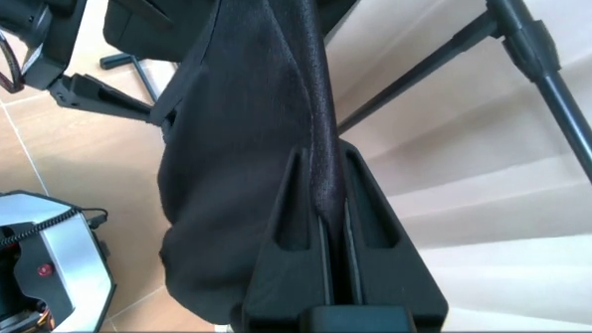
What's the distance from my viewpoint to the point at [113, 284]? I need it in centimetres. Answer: about 87.5 cm
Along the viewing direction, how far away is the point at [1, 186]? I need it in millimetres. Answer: about 994 mm
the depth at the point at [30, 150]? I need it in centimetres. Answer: about 104.2 cm
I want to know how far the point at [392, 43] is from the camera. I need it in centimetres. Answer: about 69.6 cm
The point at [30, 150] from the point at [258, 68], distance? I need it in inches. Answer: about 49.0 in
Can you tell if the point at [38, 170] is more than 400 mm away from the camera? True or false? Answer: true
